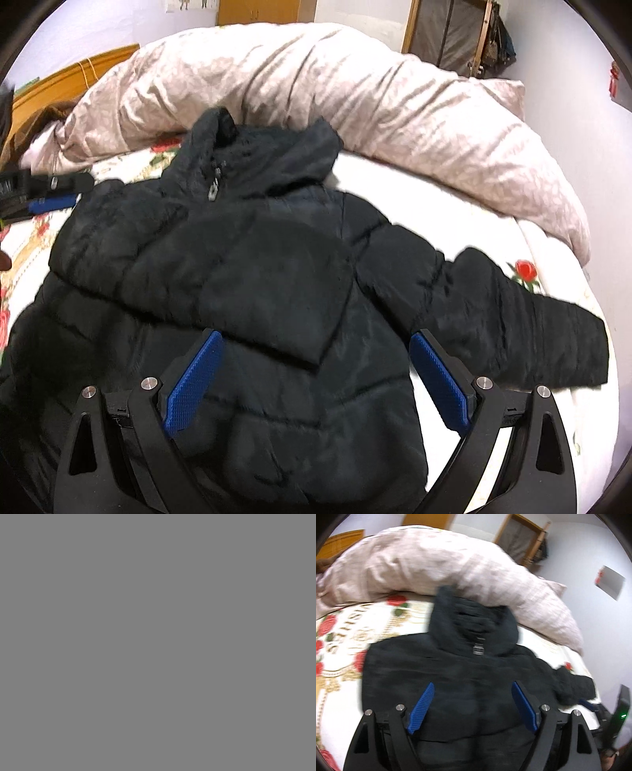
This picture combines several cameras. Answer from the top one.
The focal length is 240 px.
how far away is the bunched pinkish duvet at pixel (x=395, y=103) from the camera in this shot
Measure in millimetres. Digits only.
385
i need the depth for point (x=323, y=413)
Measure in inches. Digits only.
5.7
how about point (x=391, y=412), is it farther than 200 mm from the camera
no
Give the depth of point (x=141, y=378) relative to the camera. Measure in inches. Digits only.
5.7
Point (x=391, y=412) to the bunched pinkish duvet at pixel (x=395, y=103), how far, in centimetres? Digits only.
49.7
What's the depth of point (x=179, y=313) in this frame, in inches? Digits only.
7.0
